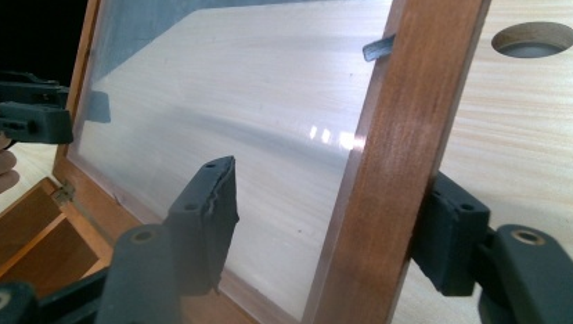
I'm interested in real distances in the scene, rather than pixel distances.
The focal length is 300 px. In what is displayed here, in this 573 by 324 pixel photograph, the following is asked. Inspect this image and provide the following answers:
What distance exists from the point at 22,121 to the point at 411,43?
0.226 metres

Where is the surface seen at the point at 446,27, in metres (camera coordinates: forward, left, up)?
(0.063, -0.034, 0.028)

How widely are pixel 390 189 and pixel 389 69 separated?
1.06 inches

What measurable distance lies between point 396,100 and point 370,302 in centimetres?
4.7

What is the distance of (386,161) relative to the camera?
6.8cm

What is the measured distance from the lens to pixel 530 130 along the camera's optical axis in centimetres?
17.5

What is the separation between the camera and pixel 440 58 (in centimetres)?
6.3

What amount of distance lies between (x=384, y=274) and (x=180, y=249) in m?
0.047

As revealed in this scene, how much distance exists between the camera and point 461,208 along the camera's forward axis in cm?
6.6

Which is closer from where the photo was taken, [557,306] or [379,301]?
[557,306]

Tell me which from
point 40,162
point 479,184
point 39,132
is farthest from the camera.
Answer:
point 40,162

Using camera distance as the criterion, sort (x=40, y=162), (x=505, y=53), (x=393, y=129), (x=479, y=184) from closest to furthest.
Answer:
(x=393, y=129)
(x=479, y=184)
(x=505, y=53)
(x=40, y=162)

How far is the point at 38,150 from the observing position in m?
0.396

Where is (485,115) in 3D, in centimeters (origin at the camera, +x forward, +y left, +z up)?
(19.3, -12.9, 3.0)

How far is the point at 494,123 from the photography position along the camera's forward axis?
186 millimetres

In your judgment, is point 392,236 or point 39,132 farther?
point 39,132

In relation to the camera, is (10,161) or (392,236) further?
(10,161)

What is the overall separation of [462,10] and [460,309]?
4.89 inches

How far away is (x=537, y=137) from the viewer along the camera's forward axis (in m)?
0.171

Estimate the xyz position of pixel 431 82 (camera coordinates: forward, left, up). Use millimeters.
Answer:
(64, -31, 17)

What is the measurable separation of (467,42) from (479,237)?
0.042 meters

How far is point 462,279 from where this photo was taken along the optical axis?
6.8cm

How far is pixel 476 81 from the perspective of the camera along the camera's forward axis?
21.5 centimetres
